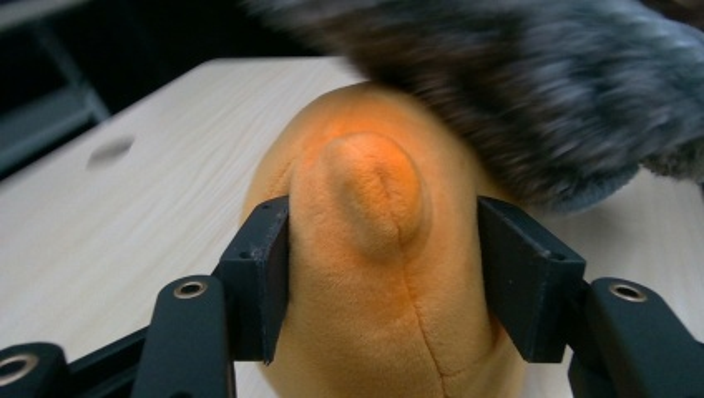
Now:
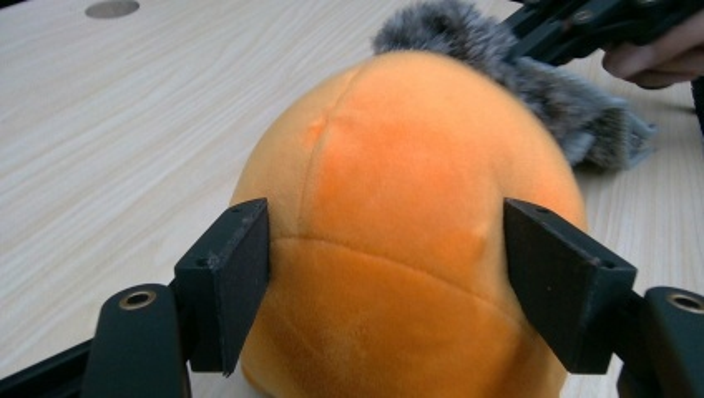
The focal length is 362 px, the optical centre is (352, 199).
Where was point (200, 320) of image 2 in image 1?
on the gripper
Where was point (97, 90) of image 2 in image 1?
[88, 237]
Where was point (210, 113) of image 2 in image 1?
[183, 241]
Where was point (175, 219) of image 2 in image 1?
hidden
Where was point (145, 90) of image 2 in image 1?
[128, 228]
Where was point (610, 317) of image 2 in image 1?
on the gripper
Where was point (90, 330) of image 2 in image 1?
out of view
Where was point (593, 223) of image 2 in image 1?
hidden
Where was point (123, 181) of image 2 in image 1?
[100, 331]
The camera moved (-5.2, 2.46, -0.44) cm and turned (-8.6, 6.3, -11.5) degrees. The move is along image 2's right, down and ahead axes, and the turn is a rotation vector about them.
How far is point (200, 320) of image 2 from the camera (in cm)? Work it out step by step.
Same point in image 1: it moves with the camera, so can't triangulate
Depth ≈ 6.5 cm
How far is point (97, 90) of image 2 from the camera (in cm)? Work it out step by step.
Same point in image 1: (88, 237)
Lens distortion: small
Corrected for the turn = (88, 237) rotated by (8.6, -6.3, 11.5) degrees = (23, 121)
Shift in x = 23 - 97 = -74 px
Pixels from centre = 23 - 352 = -329 px
Depth = (focal length · move right - pixels from centre · move ahead) / shift = (362 · (-5.2) - (-329) · (-0.44)) / (-74) = (-1882.4 - 144.76) / (-74) = -2027.16 / (-74) = 27.4 cm
